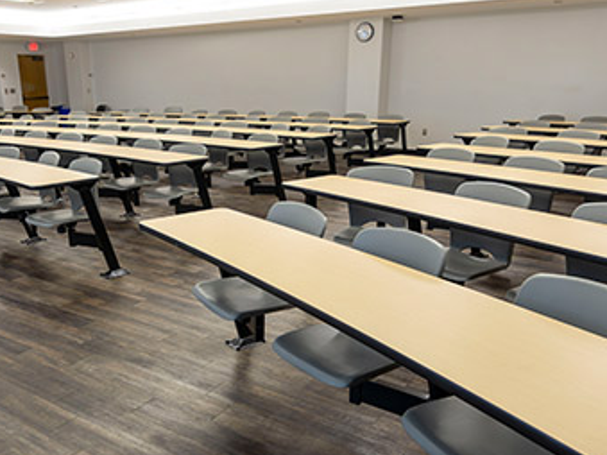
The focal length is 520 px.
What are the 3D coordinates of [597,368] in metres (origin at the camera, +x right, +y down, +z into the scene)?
(0.84, 0.40, 1.76)

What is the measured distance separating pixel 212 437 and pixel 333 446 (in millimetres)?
560

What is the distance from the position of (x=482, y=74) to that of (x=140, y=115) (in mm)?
7007

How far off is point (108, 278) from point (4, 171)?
137cm

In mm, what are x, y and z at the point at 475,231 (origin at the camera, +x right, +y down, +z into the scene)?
(928, 9, 3162)

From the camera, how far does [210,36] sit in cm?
1298

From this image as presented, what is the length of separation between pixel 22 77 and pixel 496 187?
1558 centimetres

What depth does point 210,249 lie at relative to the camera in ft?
8.38

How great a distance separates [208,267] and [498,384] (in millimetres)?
3186

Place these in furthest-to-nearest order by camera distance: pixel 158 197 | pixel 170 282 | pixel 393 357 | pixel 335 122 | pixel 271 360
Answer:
pixel 335 122 > pixel 158 197 > pixel 170 282 > pixel 271 360 > pixel 393 357

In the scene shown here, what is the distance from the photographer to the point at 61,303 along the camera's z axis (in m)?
3.66

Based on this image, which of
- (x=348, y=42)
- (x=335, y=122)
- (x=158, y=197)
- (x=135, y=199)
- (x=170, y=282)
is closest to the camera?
(x=170, y=282)

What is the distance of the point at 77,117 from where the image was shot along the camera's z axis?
33.7 ft

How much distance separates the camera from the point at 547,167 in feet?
15.8

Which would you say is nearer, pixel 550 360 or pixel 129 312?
pixel 550 360

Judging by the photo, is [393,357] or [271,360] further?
[271,360]

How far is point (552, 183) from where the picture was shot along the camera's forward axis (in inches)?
167

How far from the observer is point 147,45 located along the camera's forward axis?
45.6 feet

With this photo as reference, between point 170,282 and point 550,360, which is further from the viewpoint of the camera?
point 170,282

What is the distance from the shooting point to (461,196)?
402 centimetres

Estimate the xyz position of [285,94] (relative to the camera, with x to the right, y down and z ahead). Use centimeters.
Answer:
(-50, -325, 1240)

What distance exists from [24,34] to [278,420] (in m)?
13.4

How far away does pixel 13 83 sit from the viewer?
46.5 ft
